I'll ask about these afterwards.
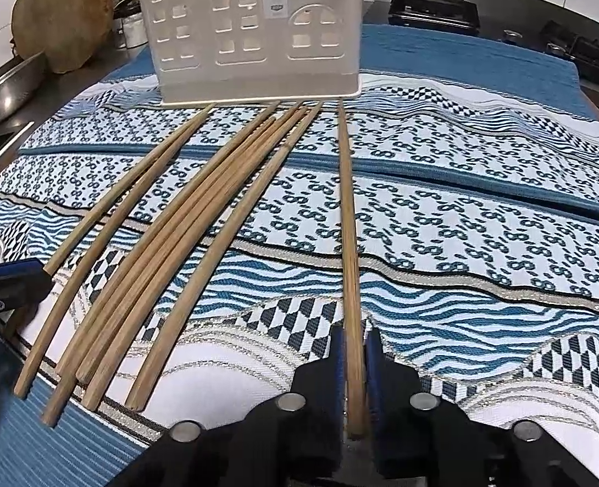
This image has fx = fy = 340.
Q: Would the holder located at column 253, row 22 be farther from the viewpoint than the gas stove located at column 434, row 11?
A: no
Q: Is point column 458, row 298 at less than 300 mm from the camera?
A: yes
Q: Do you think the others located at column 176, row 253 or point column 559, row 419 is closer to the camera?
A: point column 559, row 419
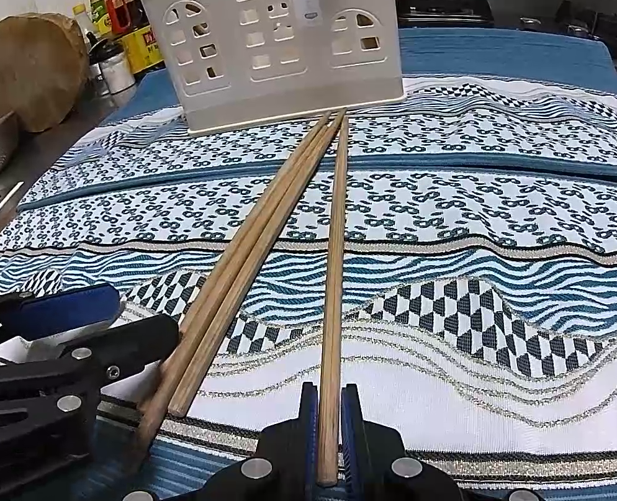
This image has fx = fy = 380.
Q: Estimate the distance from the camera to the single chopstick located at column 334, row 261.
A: 175 mm
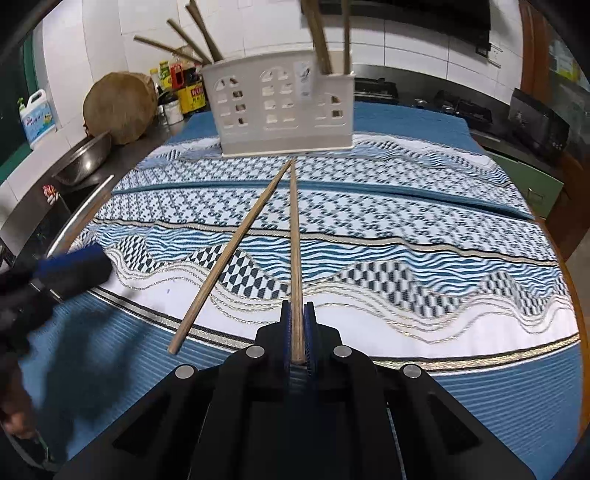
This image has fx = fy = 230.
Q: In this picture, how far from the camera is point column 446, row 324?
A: 126 mm
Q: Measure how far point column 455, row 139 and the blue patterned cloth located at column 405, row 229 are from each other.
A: 313 mm
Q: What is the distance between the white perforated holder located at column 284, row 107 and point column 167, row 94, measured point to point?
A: 660 mm
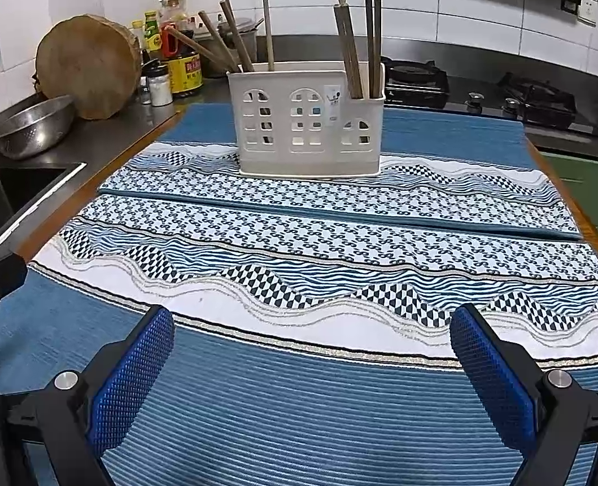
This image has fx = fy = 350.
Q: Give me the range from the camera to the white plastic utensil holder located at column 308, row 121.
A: 404 mm
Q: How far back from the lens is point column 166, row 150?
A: 555 mm
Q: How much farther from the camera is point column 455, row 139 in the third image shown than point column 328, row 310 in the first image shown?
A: 173 mm
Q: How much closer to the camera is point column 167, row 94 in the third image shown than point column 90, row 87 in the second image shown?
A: 168 mm
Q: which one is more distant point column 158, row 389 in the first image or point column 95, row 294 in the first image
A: point column 95, row 294 in the first image
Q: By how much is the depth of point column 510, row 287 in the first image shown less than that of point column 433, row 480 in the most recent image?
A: 36 mm
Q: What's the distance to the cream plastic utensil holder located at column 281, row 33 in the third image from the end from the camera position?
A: 254 mm
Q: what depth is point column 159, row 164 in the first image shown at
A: 223 mm
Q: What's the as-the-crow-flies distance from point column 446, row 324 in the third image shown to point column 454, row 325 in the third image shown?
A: 7 mm
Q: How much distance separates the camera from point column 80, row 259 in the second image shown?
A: 225 mm
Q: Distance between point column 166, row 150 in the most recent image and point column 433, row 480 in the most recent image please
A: 583 mm
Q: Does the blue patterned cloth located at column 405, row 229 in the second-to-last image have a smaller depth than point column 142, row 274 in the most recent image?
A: yes
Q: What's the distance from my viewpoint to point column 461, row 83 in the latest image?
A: 963 mm
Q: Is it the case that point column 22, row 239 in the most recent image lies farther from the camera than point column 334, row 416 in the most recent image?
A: yes
